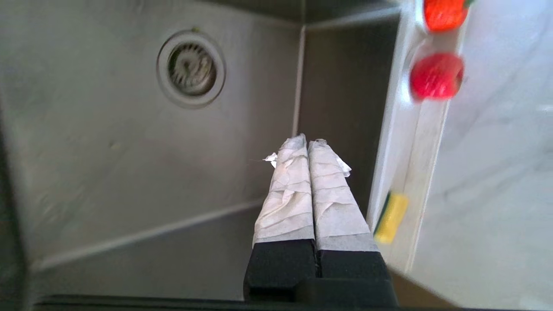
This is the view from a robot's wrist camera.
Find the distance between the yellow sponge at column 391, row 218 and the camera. Approx. 54.6 centimeters
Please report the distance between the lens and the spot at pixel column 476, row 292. Approx. 51.0 centimeters
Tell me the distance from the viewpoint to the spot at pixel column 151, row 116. Approx. 43.5 centimeters
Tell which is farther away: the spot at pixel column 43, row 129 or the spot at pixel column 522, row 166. The spot at pixel column 522, row 166
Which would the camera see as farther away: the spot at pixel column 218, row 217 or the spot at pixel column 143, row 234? The spot at pixel column 218, row 217
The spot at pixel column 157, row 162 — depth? Approx. 46.0 centimeters
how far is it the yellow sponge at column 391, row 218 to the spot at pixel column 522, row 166 Approx. 22.3 centimeters
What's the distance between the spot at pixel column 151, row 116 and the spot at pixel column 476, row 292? Approx. 64.9 centimeters
